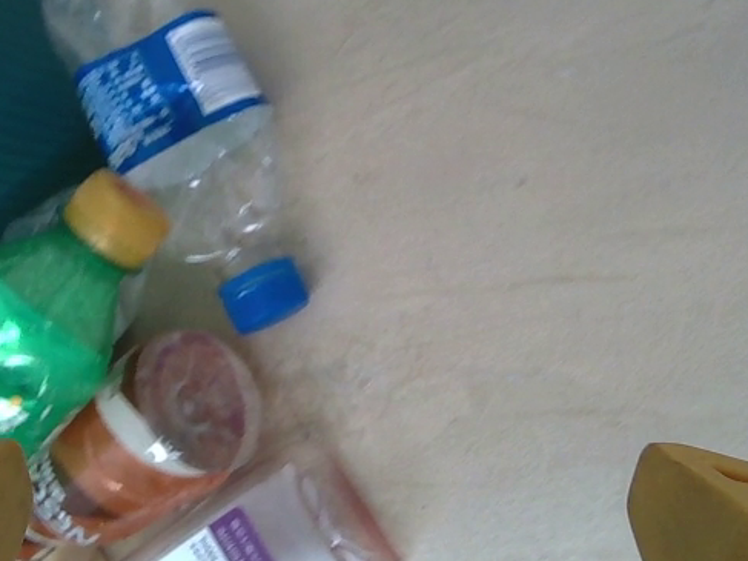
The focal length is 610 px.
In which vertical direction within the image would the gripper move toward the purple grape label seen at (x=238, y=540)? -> down
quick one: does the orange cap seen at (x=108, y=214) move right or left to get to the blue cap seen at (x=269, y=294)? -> right
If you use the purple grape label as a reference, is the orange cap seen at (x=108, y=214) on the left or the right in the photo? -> left
